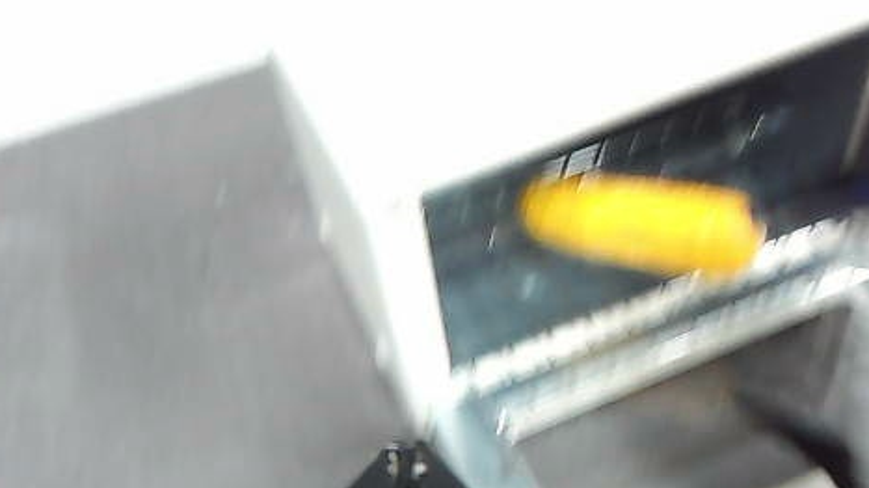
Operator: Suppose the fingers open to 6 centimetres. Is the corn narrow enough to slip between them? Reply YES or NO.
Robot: YES
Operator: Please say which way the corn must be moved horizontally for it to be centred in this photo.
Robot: Left
